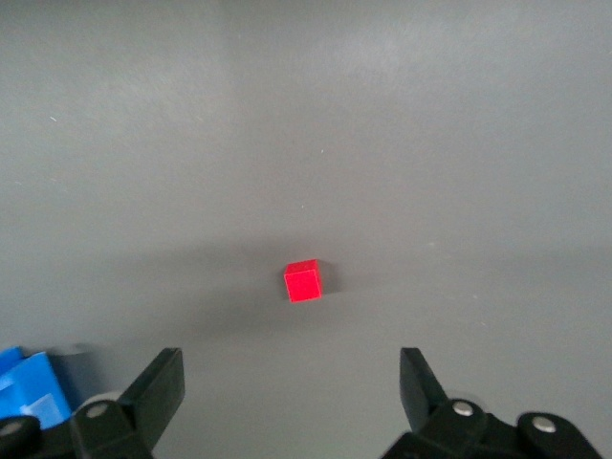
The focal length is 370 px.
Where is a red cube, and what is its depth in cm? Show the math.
Pixel: (302, 276)
Endpoints: (286, 284), (320, 278)
Size in the image = sqrt((320 - 286)^2 + (284 - 278)^2) = 35 px
Real size: about 3.7 cm
Depth = focal length * real size / size in the image = 370 * 3.7 / 35 = 39.1 cm
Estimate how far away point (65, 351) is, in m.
0.48
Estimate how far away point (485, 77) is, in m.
0.38
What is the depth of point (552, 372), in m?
0.46
